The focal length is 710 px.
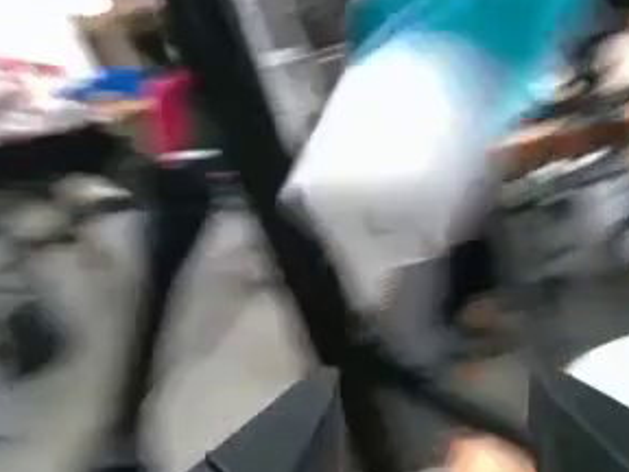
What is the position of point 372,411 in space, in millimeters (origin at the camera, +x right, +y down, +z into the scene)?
(42, 126, 500)

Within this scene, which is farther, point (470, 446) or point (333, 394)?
point (470, 446)

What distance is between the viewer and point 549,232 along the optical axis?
2750 millimetres

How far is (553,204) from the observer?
284.5 centimetres

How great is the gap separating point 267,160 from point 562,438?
36.7 cm

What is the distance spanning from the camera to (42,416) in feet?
10.826

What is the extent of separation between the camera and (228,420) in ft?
8.713

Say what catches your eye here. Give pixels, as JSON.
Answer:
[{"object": "tube", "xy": [433, 77]}]

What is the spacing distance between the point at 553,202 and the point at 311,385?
2.927 m

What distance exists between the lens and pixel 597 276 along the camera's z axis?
2.153 metres

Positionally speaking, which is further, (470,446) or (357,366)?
(470,446)

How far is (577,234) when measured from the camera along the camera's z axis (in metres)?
2.586

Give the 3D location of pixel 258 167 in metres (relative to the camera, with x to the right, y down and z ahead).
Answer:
(-0.033, -0.042, 0.444)

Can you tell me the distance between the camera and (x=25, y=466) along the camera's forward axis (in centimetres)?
290.4

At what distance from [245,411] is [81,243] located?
2373mm

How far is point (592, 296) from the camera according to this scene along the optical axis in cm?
207.4

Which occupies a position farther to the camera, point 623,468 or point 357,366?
point 357,366
